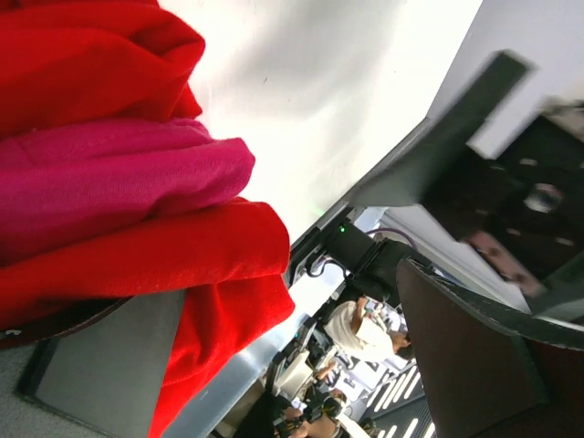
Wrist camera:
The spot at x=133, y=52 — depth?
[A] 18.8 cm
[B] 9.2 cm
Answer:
B
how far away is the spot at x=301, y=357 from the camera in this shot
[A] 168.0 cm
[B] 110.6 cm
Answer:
B
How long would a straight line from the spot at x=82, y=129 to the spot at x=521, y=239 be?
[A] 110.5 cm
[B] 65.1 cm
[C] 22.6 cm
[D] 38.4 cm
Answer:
C
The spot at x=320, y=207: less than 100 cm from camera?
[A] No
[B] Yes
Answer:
B
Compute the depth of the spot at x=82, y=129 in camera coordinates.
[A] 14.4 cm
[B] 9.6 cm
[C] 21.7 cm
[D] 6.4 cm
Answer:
B
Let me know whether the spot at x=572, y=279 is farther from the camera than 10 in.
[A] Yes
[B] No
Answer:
B
